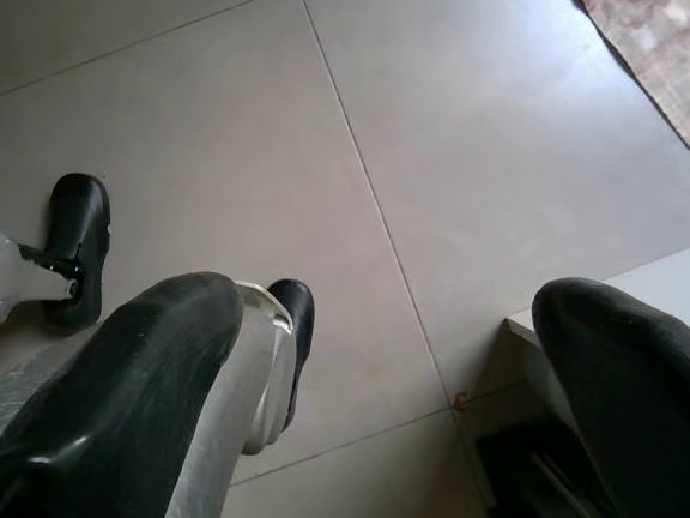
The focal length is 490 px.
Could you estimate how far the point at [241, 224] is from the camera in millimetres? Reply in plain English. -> The camera is separated from the point at [241, 224] by 628 mm.
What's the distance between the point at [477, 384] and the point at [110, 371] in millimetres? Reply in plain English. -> The estimated distance from the point at [110, 371] to the point at [477, 384] is 634 mm.
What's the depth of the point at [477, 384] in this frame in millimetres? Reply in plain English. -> Measured from the camera, the point at [477, 384] is 643 mm away.
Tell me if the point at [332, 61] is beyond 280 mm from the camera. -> yes
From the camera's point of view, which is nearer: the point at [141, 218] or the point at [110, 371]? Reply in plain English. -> Between the point at [141, 218] and the point at [110, 371], the one more in the foreground is the point at [110, 371].
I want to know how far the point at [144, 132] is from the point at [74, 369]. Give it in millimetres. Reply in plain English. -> The point at [144, 132] and the point at [74, 369] sit about 630 mm from each other.
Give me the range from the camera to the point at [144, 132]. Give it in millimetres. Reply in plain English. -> Seen from the camera, the point at [144, 132] lies at a depth of 623 mm.
